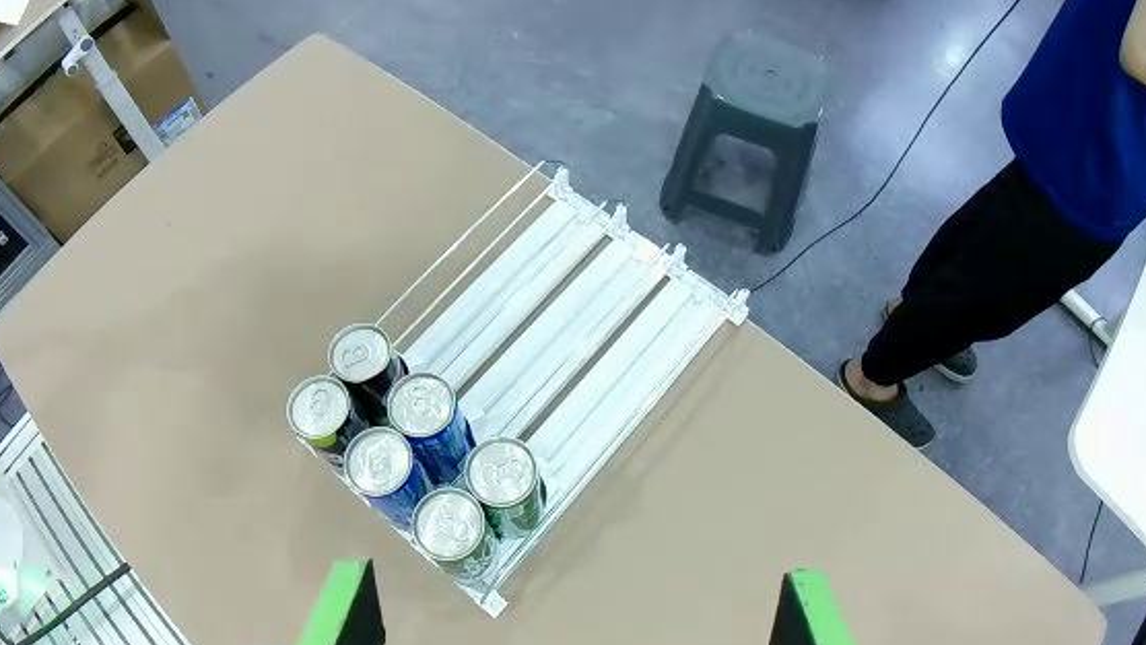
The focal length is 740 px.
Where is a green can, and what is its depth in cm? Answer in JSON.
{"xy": [506, 481], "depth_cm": 52.0}
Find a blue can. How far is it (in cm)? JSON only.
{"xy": [423, 400], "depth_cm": 54.3}
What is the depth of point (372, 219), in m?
0.773
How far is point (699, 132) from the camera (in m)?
1.538
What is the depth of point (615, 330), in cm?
71.3
